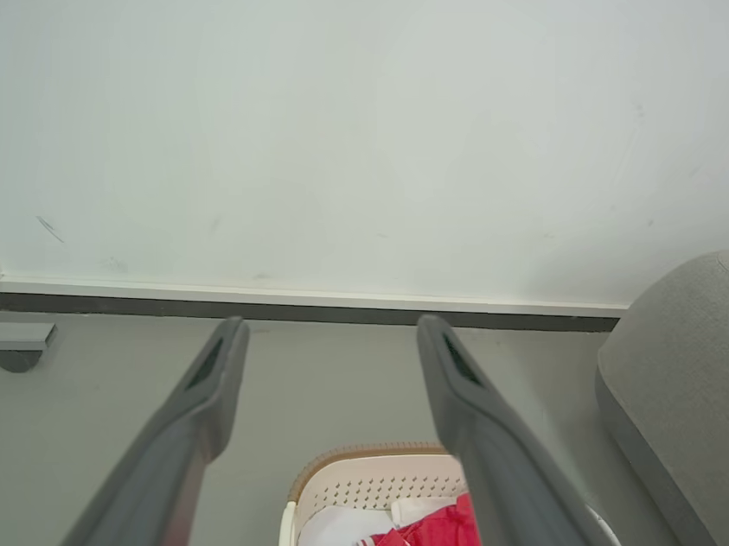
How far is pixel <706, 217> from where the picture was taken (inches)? ~31.9 inches
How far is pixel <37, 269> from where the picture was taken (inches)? ~26.4 inches
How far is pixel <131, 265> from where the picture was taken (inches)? ~27.4 inches
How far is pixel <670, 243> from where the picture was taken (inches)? ~32.9 inches
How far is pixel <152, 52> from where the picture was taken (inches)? ~20.8 inches
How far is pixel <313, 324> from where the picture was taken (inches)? ~31.9 inches
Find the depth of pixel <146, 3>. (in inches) ~19.7 inches
